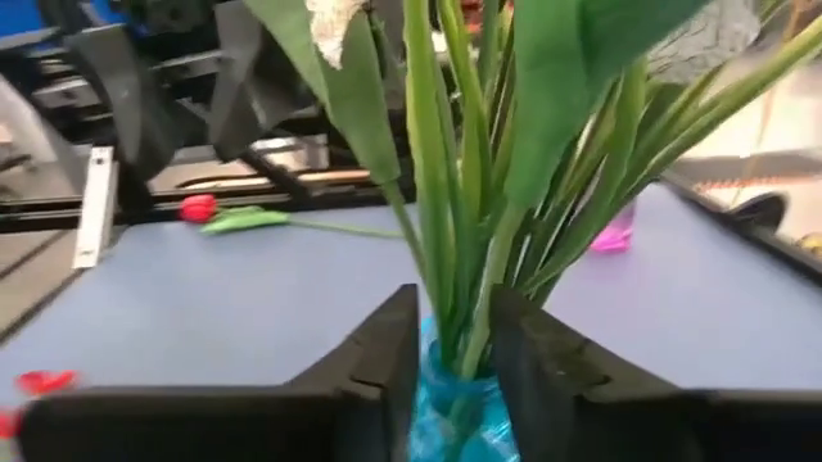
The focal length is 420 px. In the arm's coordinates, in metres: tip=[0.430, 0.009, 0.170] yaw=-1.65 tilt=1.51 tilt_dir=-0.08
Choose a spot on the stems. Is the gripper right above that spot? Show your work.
Stems: at (430, 191)
Spot straight below the gripper: below the image
Gap right in the image ≈ -0.005 m
Gap up in the image ≈ 0.008 m
Image right, in the arm's axes = (cos(yaw), sin(yaw)) = (cos(-1.65), sin(-1.65)) = (-0.079, -0.997)
Image up, in the arm's axes = (-sin(yaw), cos(yaw)) = (0.997, -0.079)
Move = gap right × image right + gap up × image up = -0.005 × (-0.079, -0.997) + 0.008 × (0.997, -0.079) = (0.008, 0.004) m
New position = tip + move = (0.430, 0.009) + (0.008, 0.004) = (0.438, 0.013) m
Distance to move = √(0.008² + 0.004²) = 0.009 m
Lined up (within 0.02 m)? 0.009 < 0.02, so yes
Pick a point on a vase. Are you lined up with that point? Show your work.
Vase: at (450, 385)
Spot straight below the gripper: below the image
Gap right in the image ≈ -0.002 m
Gap up in the image ≈ 0.011 m
Image right, in the arm's axes = (cos(yaw), sin(yaw)) = (cos(-1.65), sin(-1.65)) = (-0.079, -0.997)
Image up, in the arm's axes = (-sin(yaw), cos(yaw)) = (0.997, -0.079)
Move = gap right × image right + gap up × image up = -0.002 × (-0.079, -0.997) + 0.011 × (0.997, -0.079) = (0.011, 0.001) m
New position = tip + move = (0.430, 0.009) + (0.011, 0.001) = (0.441, 0.010) m
Distance to move = √(0.011² + 0.001²) = 0.011 m
Lined up (within 0.02 m)? 0.011 < 0.02, so yes
